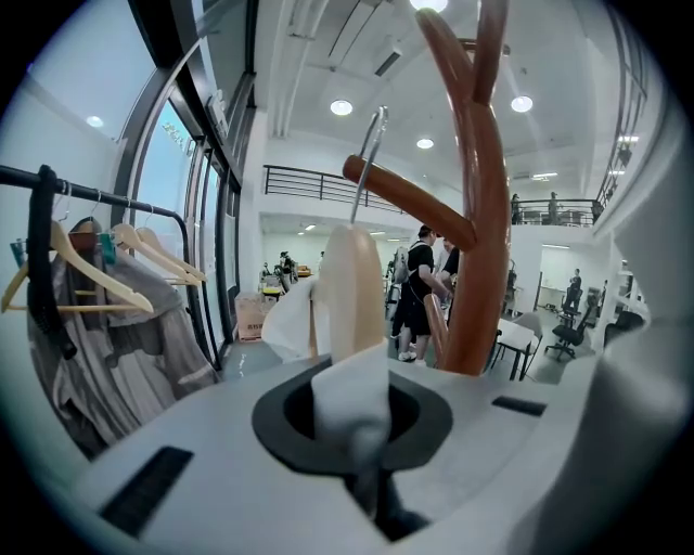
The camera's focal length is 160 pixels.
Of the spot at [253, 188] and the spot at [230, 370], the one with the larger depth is the spot at [253, 188].
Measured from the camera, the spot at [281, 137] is 11.7 ft away.
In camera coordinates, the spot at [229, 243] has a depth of 7.7 ft.
